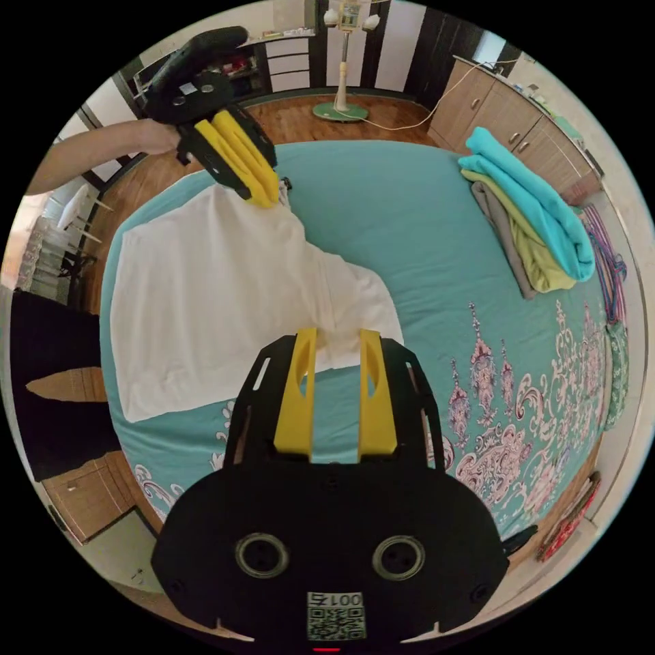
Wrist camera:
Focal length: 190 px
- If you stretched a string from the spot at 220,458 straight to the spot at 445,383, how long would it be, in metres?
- approx. 0.293 metres
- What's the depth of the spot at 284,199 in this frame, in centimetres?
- approx. 22.0 centimetres
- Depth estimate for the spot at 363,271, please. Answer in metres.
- approx. 0.208 metres
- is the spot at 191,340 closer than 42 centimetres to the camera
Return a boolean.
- true
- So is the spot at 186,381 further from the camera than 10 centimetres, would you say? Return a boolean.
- true
